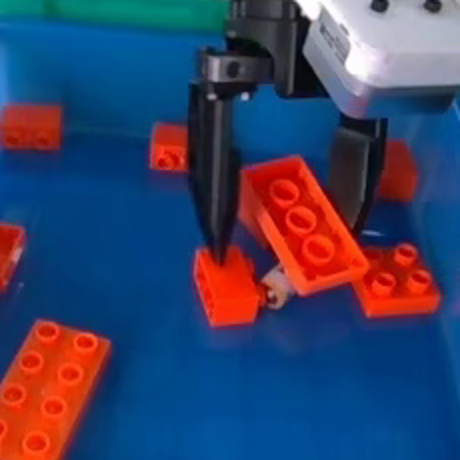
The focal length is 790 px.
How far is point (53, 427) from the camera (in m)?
0.261
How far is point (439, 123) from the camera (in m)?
0.333
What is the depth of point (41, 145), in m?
0.389
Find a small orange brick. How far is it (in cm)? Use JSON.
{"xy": [231, 291], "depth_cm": 30.1}
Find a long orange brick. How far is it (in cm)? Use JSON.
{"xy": [303, 223], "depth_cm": 31.5}
